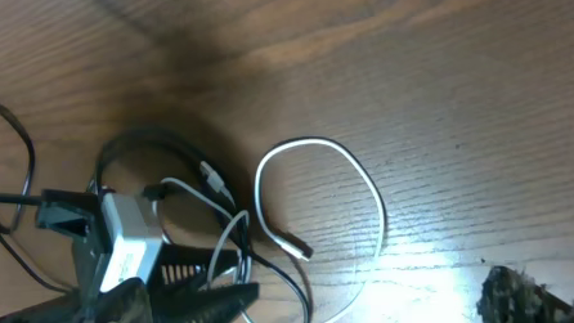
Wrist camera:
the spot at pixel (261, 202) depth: 0.33 m
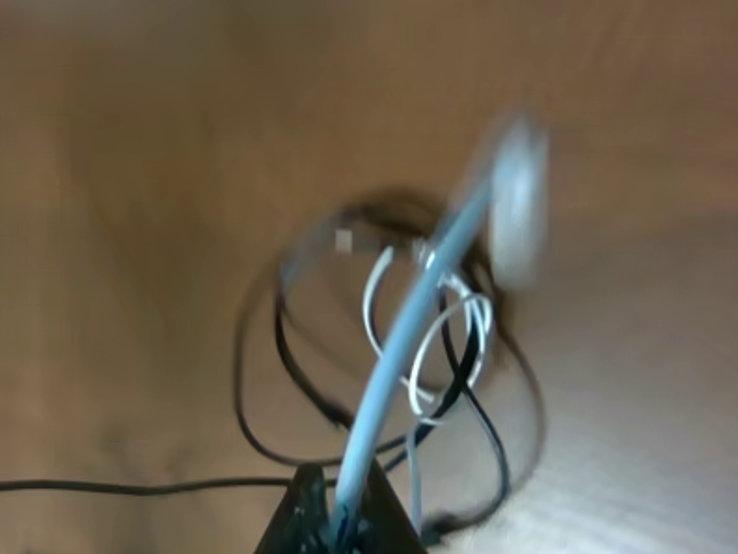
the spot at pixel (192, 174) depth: 0.52 m
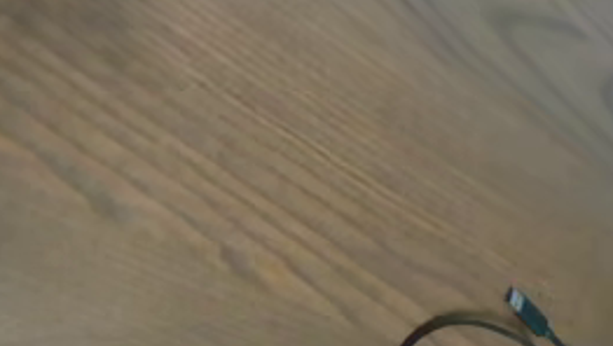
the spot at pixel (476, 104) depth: 0.55 m
